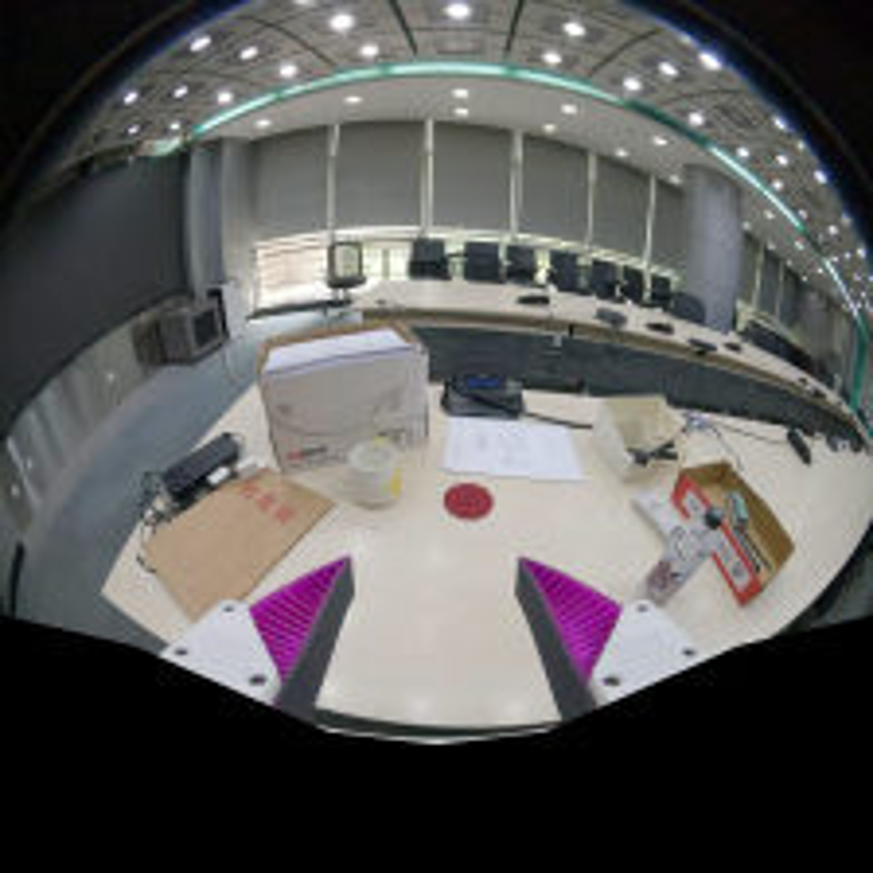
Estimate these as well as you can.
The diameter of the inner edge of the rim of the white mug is 7 cm.
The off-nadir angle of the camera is 55 degrees.
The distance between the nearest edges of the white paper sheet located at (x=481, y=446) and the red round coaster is 5 cm.
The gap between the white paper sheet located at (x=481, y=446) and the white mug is 12 cm.
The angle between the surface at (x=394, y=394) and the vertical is 2 degrees.
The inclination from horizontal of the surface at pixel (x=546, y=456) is 2 degrees.
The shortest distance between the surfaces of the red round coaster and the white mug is 8 cm.
